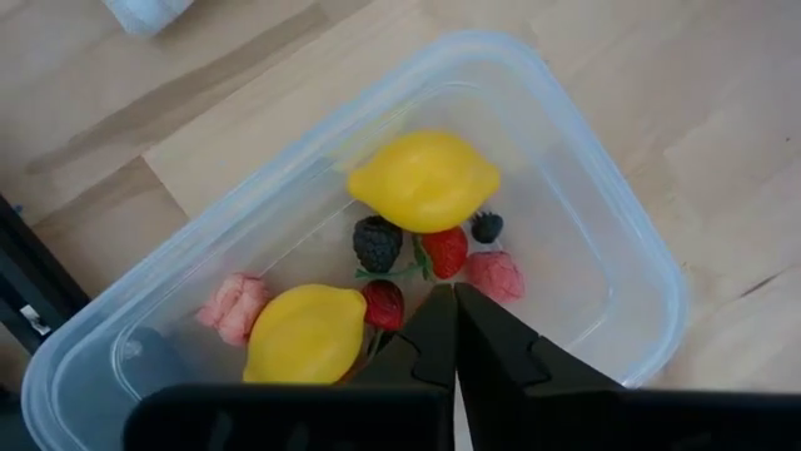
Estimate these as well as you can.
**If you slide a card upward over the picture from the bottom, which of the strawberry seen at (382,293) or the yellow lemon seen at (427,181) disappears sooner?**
the strawberry

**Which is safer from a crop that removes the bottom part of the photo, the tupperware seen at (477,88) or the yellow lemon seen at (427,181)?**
the tupperware

